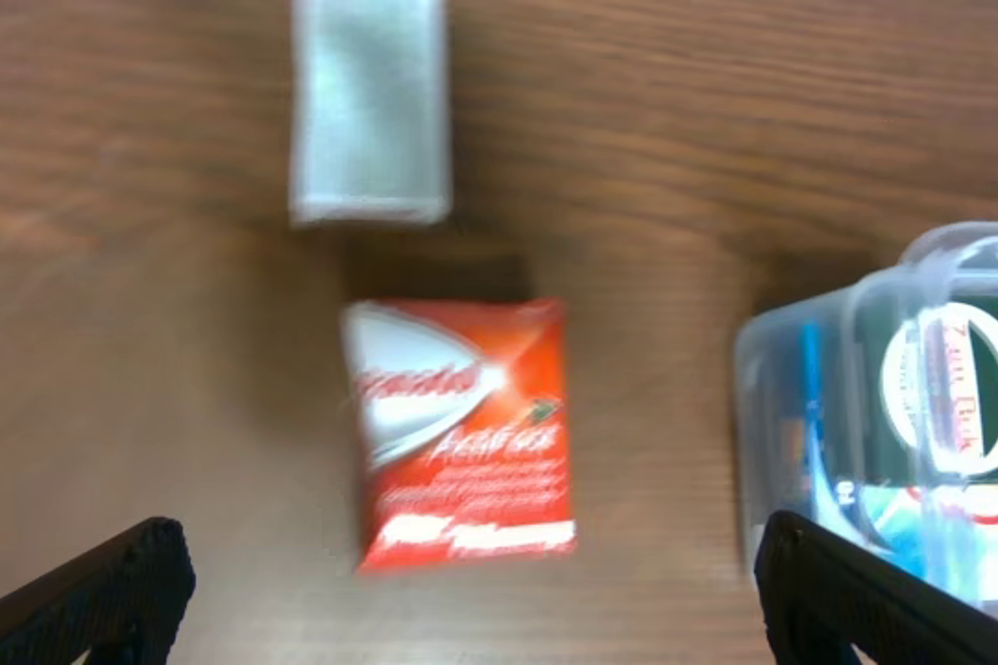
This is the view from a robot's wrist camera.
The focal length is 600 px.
how far is the container at (888, 388) off the gripper centerline, left or right, in cm?
Answer:
13.3 cm right.
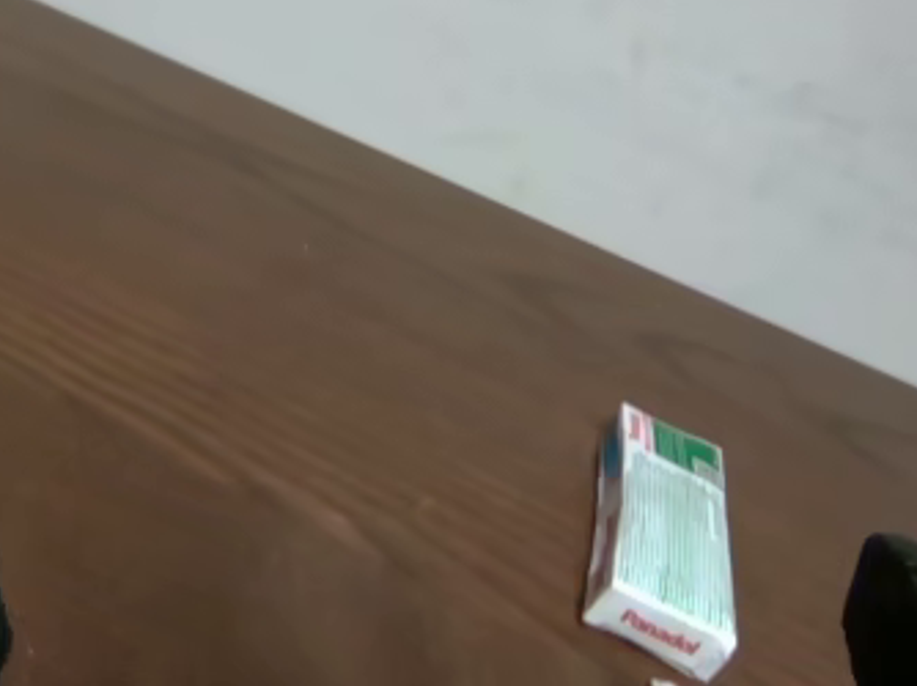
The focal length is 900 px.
how far is the green-and-white box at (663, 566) off the gripper centerline, left or right, in cm?
Answer:
9.5 cm right.
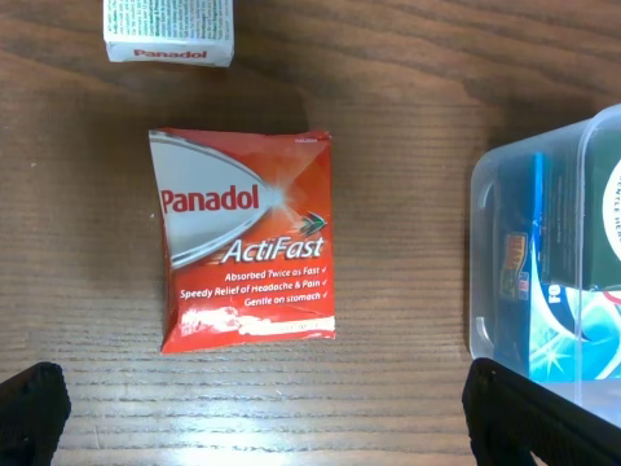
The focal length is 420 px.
how far is the dark green Zam-Buk box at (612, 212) off the gripper centerline, left or right, in cm?
Answer:
13.4 cm right.
